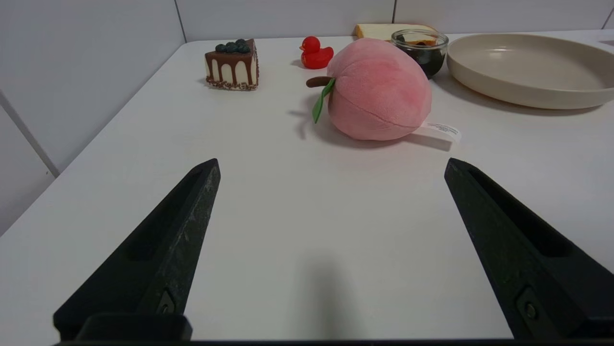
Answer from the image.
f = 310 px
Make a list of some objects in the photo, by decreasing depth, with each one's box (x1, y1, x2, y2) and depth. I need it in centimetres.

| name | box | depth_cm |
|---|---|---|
| yellow bread slice | [355, 24, 437, 41] | 55.1 |
| red rubber duck | [299, 36, 334, 69] | 46.5 |
| beige plate | [447, 34, 614, 109] | 44.2 |
| glass bowl | [391, 29, 449, 79] | 41.1 |
| chocolate cake slice | [205, 39, 259, 90] | 41.0 |
| pink plush peach | [307, 38, 432, 140] | 27.9 |

